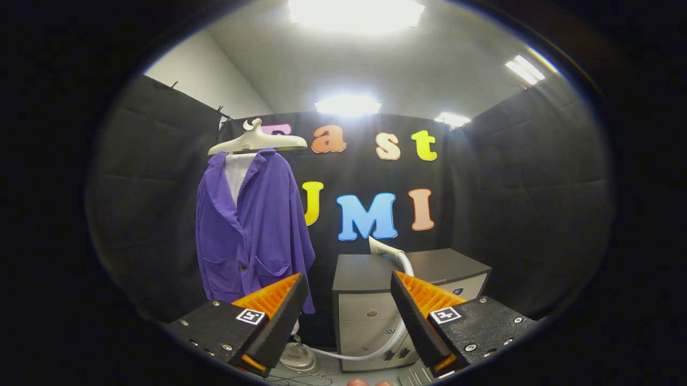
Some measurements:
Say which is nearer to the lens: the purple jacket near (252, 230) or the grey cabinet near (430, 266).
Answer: I'd say the purple jacket.
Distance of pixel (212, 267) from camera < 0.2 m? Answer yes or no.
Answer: no
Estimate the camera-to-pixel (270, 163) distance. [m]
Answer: Somewhere near 0.459 m.
